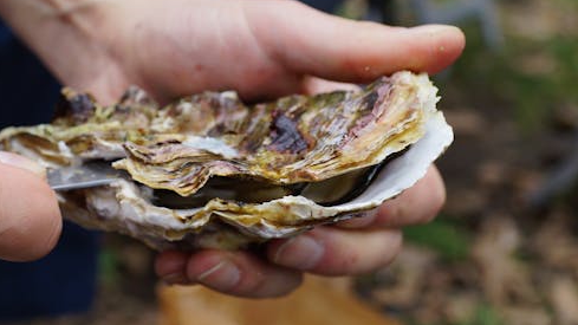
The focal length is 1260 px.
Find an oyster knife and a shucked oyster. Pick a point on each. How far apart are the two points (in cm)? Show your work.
Oyster knife: pixel (82, 176), depth ≈ 35.3 cm
Shucked oyster: pixel (239, 160), depth ≈ 34.9 cm
Gap across the image ≈ 4.4 cm
Depth gap = 35.3 − 34.9 = 0.4 cm
Total distance = √(gap across the image² + depth gap²) = √(4.4² + 0.4²) = 4.4 cm
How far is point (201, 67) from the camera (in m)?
0.404
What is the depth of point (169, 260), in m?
0.380
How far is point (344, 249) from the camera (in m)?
0.389
